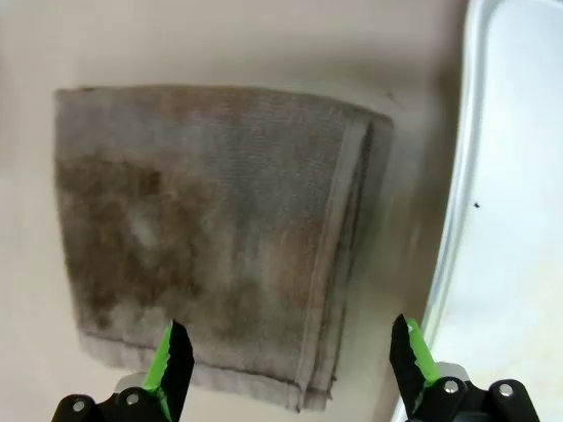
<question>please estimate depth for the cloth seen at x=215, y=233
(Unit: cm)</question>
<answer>roughly 16.8 cm</answer>
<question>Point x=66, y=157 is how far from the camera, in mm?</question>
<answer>roughly 171 mm</answer>
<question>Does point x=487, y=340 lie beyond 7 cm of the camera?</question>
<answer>yes</answer>
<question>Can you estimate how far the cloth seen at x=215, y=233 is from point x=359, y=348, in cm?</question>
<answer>roughly 9.7 cm</answer>
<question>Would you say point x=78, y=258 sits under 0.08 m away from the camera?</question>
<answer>no</answer>
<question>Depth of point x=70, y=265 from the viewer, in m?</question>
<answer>roughly 0.192 m</answer>
